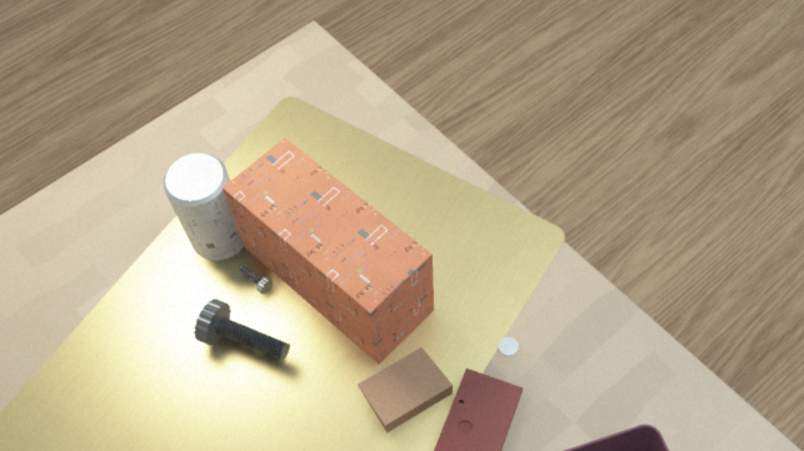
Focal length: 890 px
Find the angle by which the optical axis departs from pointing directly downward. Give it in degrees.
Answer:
32
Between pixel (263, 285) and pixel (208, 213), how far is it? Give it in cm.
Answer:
10.3
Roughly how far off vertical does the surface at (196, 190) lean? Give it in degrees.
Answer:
90
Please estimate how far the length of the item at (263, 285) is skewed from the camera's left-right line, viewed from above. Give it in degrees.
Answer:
38
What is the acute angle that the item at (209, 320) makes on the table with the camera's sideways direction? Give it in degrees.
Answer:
25
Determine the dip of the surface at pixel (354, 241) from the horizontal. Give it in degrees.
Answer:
0
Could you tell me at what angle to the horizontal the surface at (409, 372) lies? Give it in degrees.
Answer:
21
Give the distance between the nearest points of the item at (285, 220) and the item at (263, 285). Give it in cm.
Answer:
1.0
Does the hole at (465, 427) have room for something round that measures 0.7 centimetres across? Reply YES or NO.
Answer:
YES
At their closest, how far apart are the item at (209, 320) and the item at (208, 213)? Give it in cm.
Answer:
6.1
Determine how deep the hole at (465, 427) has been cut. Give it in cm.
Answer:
0.4
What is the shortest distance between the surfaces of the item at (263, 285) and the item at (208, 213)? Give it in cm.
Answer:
2.2
